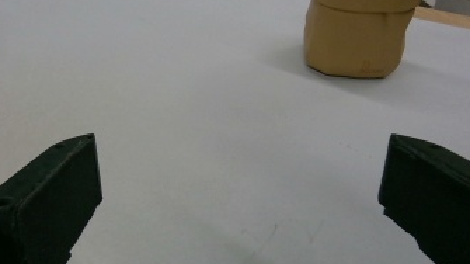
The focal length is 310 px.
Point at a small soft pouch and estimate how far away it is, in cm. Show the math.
Pixel: (364, 17)
Endpoints: (310, 8), (410, 20)
Size in pixels = √((410 − 310)² + (20 − 8)²) = 101 px
Physical size ≈ 7.1 cm
Distance = focal length × physical size ÷ size in pixels = 310 × 7.1 ÷ 101 = 21.8 cm
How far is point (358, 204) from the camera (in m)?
0.168
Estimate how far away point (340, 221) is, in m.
0.161
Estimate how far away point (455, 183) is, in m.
0.068
